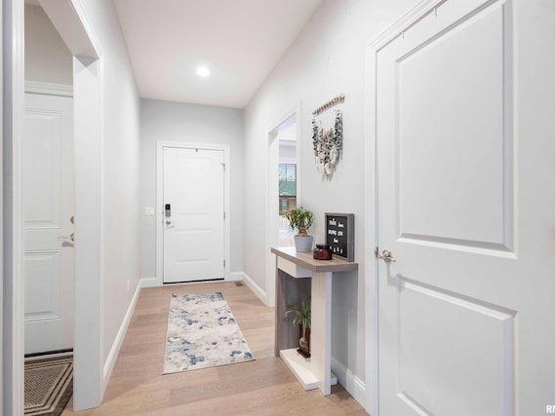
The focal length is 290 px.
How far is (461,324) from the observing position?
1184 millimetres

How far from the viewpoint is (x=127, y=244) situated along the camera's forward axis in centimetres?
284

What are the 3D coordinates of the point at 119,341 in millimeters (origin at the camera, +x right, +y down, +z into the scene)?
(-1286, 1086, 2319)

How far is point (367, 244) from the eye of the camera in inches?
67.6

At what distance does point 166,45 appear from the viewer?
282 centimetres

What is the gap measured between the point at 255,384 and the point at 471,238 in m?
1.60

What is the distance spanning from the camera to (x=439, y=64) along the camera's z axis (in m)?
1.27

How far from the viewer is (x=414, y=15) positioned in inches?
54.6

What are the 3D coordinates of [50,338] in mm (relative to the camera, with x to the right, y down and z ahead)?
(-1814, 1043, 2255)

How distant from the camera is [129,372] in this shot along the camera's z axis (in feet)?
6.70

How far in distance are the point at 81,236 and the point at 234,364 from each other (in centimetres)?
140

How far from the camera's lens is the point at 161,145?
4266mm

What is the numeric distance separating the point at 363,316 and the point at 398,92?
49.9 inches

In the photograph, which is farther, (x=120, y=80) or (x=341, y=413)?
(x=120, y=80)

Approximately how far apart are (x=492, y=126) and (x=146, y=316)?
3322 mm

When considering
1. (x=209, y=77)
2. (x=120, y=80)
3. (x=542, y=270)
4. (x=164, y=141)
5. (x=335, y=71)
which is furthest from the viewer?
(x=164, y=141)

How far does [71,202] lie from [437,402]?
271cm

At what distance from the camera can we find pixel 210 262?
14.8 ft

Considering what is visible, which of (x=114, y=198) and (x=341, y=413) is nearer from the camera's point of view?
(x=341, y=413)

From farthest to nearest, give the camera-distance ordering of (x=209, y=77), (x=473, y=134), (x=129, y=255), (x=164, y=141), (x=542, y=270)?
(x=164, y=141) > (x=209, y=77) > (x=129, y=255) > (x=473, y=134) > (x=542, y=270)

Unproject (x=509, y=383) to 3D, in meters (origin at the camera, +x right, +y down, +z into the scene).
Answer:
(0.79, 0.60, 1.02)

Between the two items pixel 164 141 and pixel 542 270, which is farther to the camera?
pixel 164 141

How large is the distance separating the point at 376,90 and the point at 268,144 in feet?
6.29
